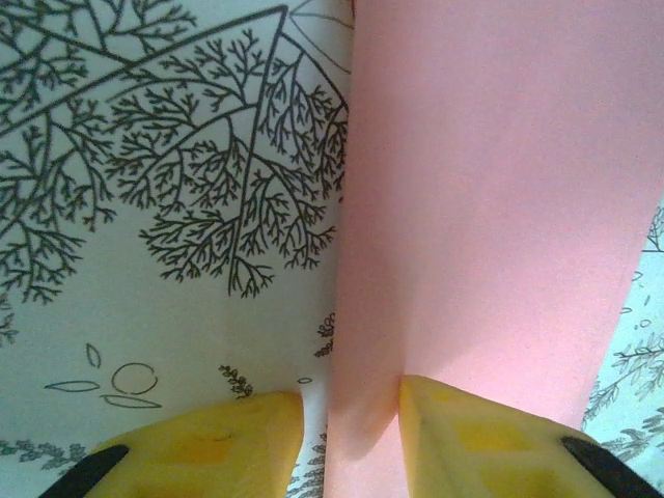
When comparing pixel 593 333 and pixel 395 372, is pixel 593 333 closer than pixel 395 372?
No

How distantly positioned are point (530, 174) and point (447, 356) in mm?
48

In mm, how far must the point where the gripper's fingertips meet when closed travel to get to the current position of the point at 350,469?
26

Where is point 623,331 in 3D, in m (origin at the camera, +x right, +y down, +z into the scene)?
(0.092, 0.026, 0.127)

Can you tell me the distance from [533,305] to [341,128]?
73 mm

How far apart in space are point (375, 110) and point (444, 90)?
15 millimetres

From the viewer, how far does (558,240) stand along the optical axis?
0.333 ft

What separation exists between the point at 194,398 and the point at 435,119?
2.82 inches

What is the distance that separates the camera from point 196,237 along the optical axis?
6.8 cm

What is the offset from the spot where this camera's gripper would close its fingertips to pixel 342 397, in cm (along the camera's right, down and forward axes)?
(0.0, 0.0, 0.0)

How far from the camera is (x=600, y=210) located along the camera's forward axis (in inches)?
4.05

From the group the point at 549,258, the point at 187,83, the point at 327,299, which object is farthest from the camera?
the point at 549,258

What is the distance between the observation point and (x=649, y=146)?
3.96 inches

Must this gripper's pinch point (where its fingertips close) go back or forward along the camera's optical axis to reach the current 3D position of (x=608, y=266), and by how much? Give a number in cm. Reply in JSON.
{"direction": "forward", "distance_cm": 1.9}

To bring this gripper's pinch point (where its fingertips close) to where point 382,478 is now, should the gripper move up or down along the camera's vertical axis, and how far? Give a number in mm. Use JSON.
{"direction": "down", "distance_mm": 29}

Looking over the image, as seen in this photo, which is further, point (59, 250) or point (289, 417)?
point (289, 417)

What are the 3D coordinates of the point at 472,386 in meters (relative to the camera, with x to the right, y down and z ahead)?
(0.038, 0.038, 0.111)

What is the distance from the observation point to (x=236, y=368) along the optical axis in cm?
8.1

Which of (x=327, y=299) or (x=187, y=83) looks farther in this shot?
(x=327, y=299)

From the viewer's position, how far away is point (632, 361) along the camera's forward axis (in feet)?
0.447

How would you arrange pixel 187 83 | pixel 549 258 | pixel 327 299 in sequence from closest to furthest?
pixel 187 83 → pixel 327 299 → pixel 549 258

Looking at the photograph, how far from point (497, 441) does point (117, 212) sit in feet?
0.244

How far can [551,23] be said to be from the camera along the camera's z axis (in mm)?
78

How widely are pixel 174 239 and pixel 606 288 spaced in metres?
0.117

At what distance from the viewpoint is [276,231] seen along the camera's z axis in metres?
0.073

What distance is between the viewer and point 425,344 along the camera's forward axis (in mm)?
98

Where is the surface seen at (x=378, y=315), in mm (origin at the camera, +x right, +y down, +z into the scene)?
(9, 15, 89)
